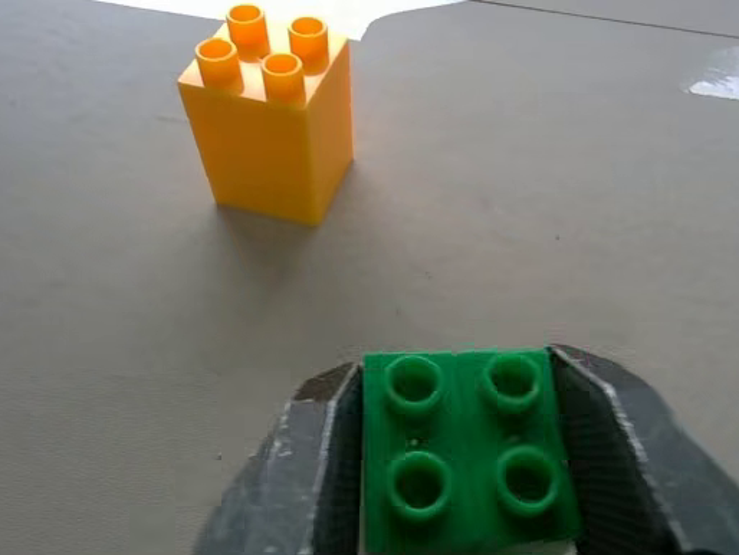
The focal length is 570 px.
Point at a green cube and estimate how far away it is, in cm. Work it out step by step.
Position in the image: (467, 482)
Edges: (364, 474), (565, 464)
Size in the image = sqrt((565 - 364)**2 + (474 - 464)**2) = 201 px
Real size ~ 2.9 cm
Depth = focal length * real size / size in the image = 570 * 2.9 / 201 = 8.2 cm
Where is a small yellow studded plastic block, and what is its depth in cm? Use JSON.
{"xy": [263, 86], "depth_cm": 14.2}
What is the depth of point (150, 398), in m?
0.13
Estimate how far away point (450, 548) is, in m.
0.08
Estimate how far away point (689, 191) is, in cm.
17.6
